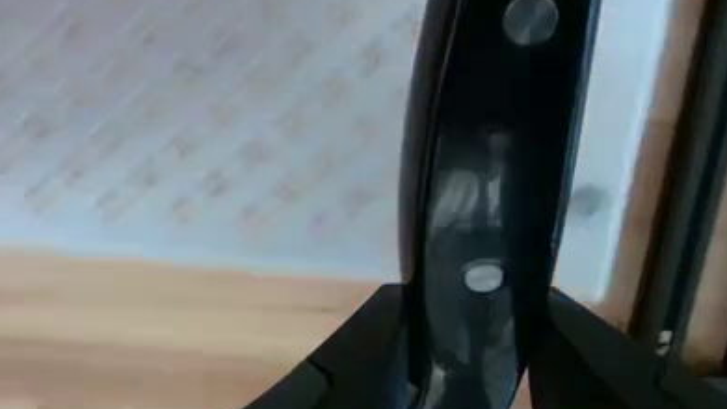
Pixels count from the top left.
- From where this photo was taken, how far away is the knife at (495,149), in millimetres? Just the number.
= 88
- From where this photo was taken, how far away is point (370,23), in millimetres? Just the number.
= 263
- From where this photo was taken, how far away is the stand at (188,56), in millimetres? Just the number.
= 270
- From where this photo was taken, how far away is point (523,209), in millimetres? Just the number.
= 90
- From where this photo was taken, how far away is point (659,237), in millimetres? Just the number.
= 282
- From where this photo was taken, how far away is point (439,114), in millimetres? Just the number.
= 87
